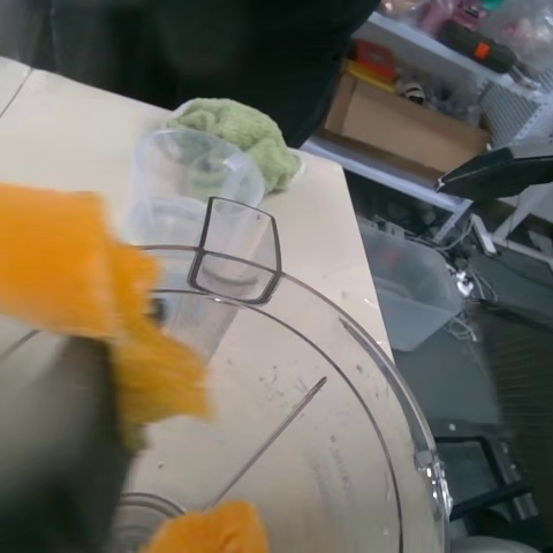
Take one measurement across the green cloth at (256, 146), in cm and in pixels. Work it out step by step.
True span ~ 14.4 cm
Edges: (190, 102), (295, 172)
Apparent span = sqrt((295 - 190)**2 + (172 - 102)**2) = 126 px
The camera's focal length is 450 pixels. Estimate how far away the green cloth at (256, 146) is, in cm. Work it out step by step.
Depth = focal length * true span / apparent span = 450 * 14.4 / 126 = 51.4 cm
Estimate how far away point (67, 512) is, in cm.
6.0
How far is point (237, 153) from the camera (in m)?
0.459
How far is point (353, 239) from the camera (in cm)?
52.4
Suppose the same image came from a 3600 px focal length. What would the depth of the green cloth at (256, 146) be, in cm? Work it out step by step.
Depth = focal length * true span / apparent span = 3600 * 14.4 / 126 = 411.4 cm
